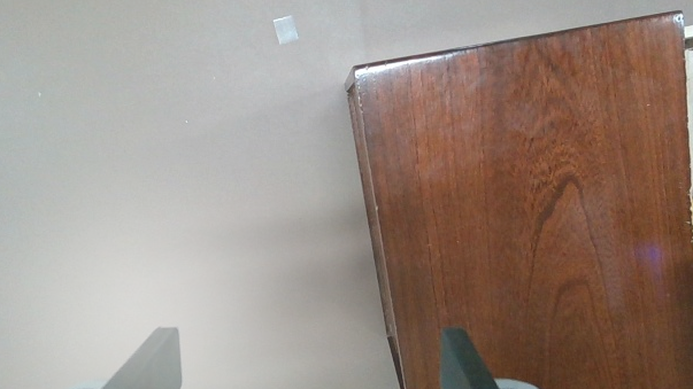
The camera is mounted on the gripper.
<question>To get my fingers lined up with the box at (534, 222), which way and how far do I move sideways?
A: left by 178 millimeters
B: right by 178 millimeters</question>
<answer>B: right by 178 millimeters</answer>
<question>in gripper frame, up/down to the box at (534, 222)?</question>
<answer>up by 10 millimeters</answer>
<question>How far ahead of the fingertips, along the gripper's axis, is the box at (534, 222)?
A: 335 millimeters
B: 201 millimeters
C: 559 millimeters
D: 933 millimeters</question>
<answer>B: 201 millimeters</answer>
